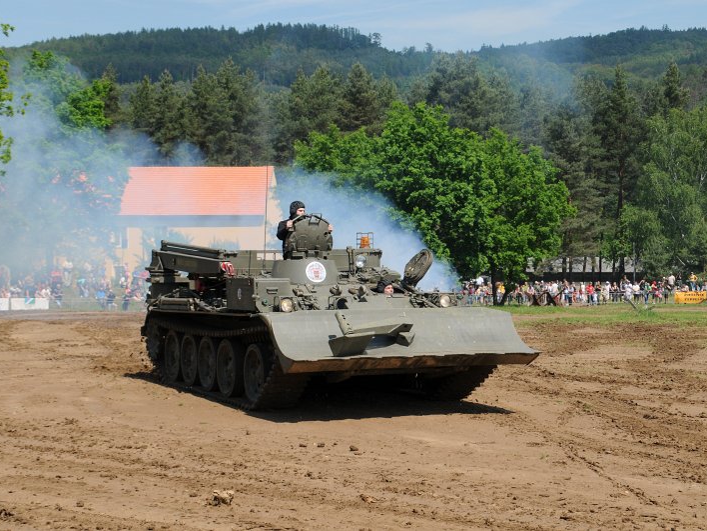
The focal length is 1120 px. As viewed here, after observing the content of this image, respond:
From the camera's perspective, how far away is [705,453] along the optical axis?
41.6ft

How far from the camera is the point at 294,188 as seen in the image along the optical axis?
5489cm

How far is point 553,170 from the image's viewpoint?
6699cm

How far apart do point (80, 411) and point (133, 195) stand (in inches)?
2147

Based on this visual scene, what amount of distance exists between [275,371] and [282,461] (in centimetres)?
336

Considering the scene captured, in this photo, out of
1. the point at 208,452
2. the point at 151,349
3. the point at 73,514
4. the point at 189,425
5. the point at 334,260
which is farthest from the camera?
the point at 151,349

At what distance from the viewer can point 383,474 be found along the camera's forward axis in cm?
1144

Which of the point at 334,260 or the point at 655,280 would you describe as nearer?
the point at 334,260

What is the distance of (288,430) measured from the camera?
1458 cm

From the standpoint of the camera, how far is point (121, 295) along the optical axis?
53.5 m

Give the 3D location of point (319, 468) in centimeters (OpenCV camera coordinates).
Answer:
(-36, 213, 1179)

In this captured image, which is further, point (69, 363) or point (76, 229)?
point (76, 229)

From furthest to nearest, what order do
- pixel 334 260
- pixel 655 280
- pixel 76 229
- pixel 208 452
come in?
pixel 655 280 > pixel 76 229 > pixel 334 260 > pixel 208 452

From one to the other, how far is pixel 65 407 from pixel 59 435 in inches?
121

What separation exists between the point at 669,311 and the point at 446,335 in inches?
1268

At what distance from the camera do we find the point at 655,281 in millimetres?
66140

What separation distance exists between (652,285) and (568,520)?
5508 centimetres

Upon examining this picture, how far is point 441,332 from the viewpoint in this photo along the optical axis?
15.9m

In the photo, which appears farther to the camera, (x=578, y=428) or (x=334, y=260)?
(x=334, y=260)

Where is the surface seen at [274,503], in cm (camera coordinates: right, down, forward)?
(-71, 213, 1005)

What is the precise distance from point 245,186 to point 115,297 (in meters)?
19.1

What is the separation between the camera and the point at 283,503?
10.0 meters

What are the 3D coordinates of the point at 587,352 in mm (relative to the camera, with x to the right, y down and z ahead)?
(5623, 2086, 26919)
